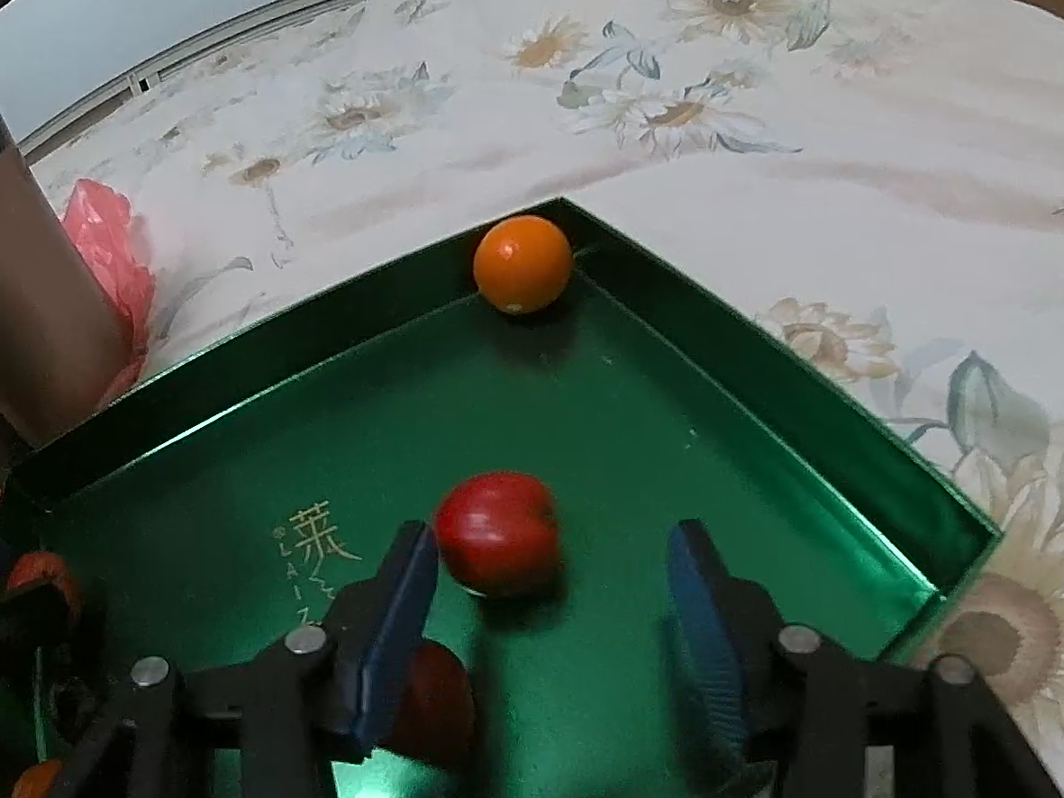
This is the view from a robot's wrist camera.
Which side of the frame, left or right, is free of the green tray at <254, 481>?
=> right
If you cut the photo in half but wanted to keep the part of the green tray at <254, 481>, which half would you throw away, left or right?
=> right
